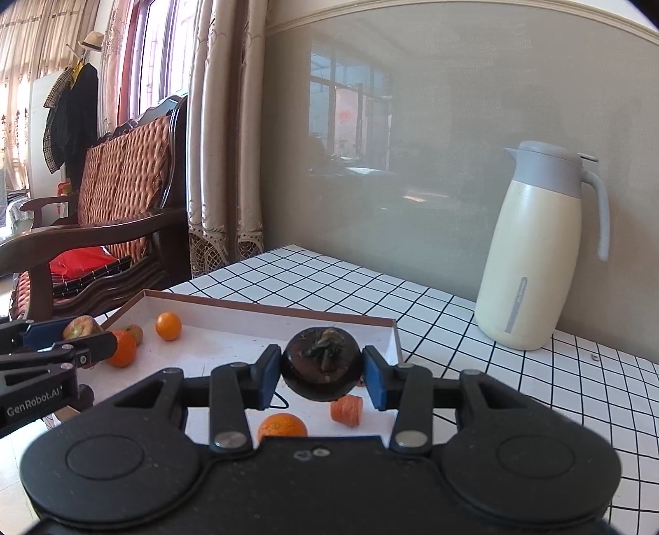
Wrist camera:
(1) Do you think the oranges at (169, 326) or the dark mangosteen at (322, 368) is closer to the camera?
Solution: dark mangosteen
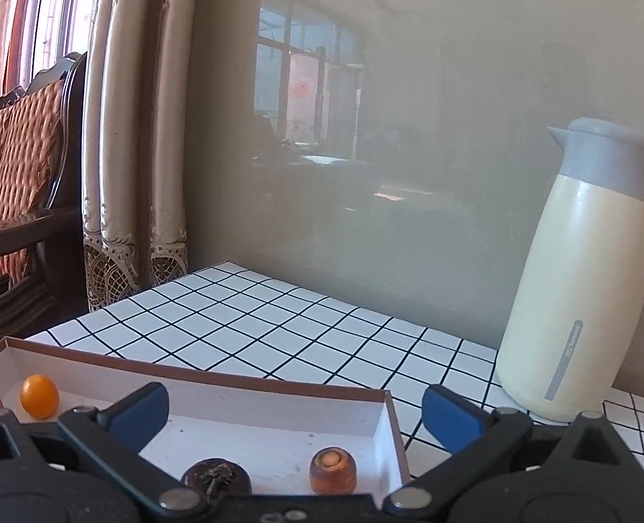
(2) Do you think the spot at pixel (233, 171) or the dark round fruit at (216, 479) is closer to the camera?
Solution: dark round fruit at (216, 479)
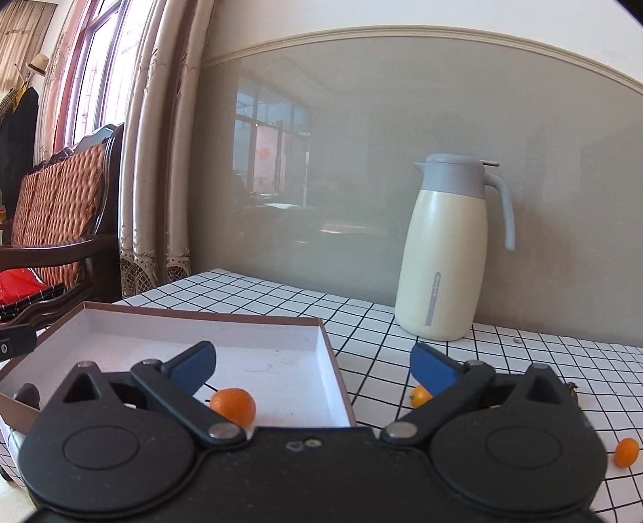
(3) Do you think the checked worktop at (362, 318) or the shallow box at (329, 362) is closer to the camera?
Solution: shallow box
